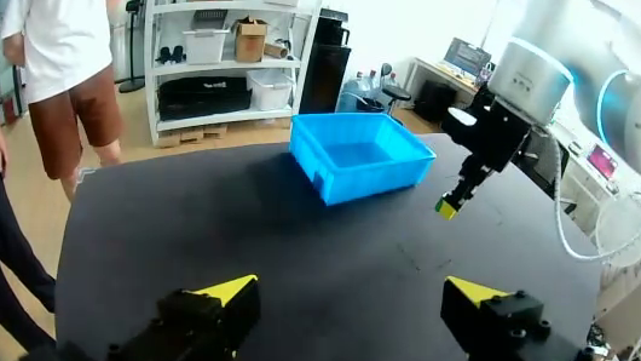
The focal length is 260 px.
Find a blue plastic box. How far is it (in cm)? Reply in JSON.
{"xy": [356, 156], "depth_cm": 50.8}
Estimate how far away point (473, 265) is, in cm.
36.2
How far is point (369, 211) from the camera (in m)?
0.402
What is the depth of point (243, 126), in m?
1.785
